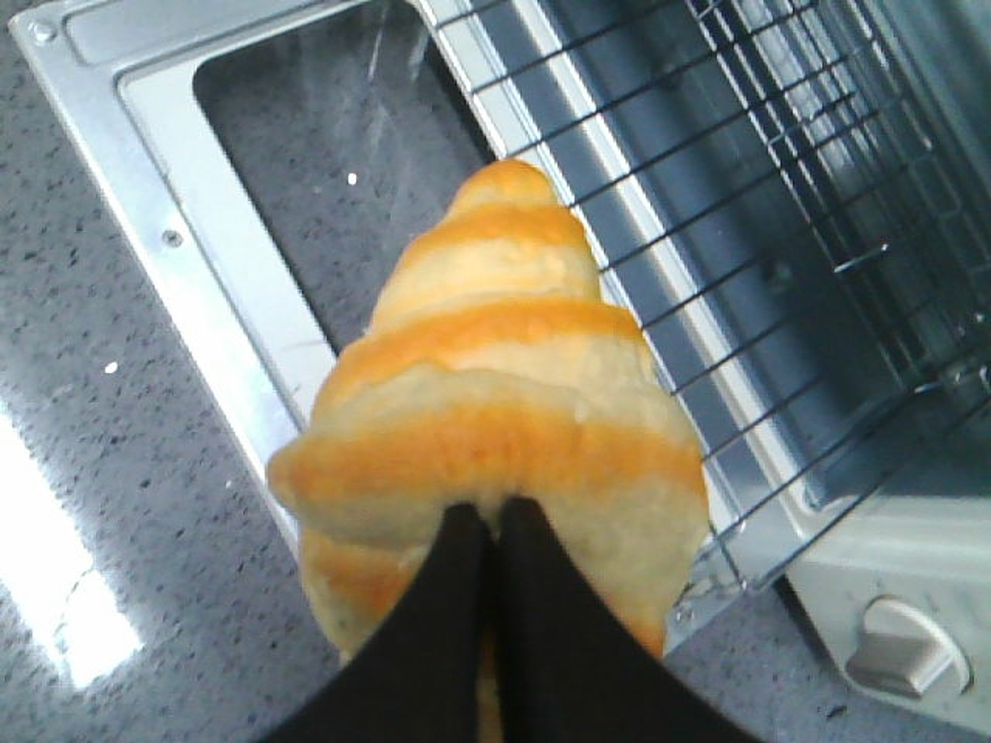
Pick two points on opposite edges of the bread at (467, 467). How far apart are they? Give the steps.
Actual span ≈ 6.8 cm
Edges: (301, 557), (655, 367)
Apparent span = √((655 - 301)² + (557 - 367)²) = 402 px
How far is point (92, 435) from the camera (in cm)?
25.6
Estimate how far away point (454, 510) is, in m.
0.110
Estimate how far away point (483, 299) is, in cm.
12.5
